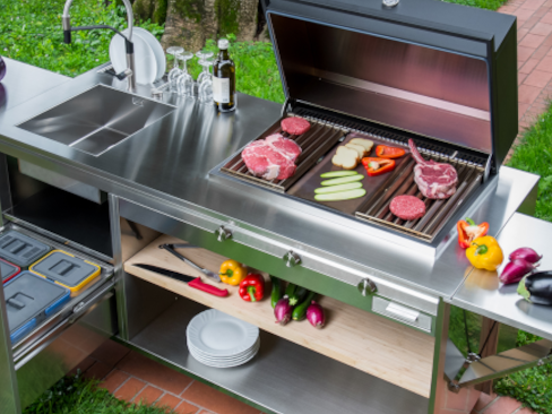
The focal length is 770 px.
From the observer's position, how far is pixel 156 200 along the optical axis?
301 cm

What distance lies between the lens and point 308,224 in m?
2.81

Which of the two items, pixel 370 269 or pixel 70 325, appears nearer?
pixel 370 269

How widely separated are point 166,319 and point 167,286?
1.28ft

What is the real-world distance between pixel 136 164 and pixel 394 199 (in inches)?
41.6

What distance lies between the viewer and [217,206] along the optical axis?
2899 mm

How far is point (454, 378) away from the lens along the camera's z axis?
9.25ft

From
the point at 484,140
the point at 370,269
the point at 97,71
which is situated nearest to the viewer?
the point at 370,269

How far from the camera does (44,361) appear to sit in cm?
317

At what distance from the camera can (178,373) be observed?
3757mm

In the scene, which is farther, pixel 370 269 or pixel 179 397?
pixel 179 397

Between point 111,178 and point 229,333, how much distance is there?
3.07ft

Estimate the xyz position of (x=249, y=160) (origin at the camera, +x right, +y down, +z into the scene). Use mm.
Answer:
(-104, -185, 3047)

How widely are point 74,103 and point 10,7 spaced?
15.1 ft

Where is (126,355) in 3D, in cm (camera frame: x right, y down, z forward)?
(-74, 74, 387)

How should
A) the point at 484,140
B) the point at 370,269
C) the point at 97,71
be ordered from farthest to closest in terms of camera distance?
1. the point at 97,71
2. the point at 484,140
3. the point at 370,269

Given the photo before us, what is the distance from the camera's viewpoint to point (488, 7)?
753 cm

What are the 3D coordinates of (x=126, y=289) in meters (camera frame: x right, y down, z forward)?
(-0.67, 0.37, 3.47)

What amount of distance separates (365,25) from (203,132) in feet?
3.13

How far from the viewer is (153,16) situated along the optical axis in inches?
258

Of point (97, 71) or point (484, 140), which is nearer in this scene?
point (484, 140)

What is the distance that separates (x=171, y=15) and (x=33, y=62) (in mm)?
1233

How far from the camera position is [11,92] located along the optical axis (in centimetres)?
373
